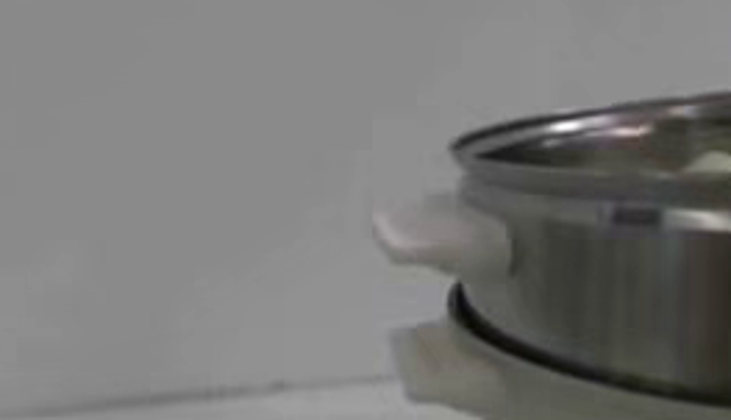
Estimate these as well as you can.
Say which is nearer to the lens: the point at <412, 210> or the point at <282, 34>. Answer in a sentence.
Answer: In the comparison between the point at <412, 210> and the point at <282, 34>, the closer to the camera is the point at <412, 210>.
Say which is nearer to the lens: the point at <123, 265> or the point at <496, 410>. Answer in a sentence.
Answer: In the comparison between the point at <123, 265> and the point at <496, 410>, the closer to the camera is the point at <496, 410>.
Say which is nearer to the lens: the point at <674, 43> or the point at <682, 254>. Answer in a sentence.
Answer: In the comparison between the point at <674, 43> and the point at <682, 254>, the closer to the camera is the point at <682, 254>.
